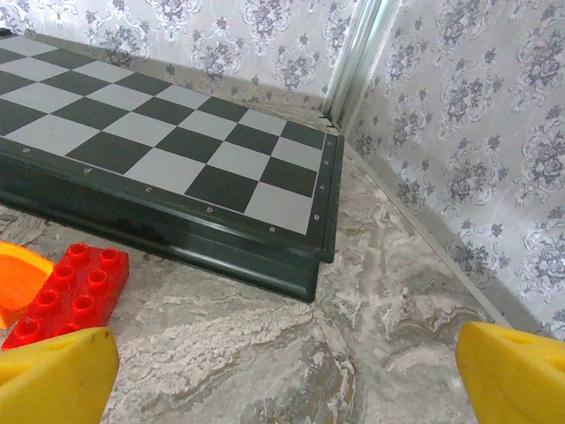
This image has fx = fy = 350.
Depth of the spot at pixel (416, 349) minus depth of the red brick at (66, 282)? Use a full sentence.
Depth-wise, the spot at pixel (416, 349) exceeds the red brick at (66, 282) by 5.0 centimeters.
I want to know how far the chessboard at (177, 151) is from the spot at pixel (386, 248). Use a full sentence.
The estimated distance from the spot at pixel (386, 248) to the chessboard at (177, 151) is 18.4 centimeters.
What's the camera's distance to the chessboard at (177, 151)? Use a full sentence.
As far as I can tell, the chessboard at (177, 151) is 25.0 centimeters from the camera.
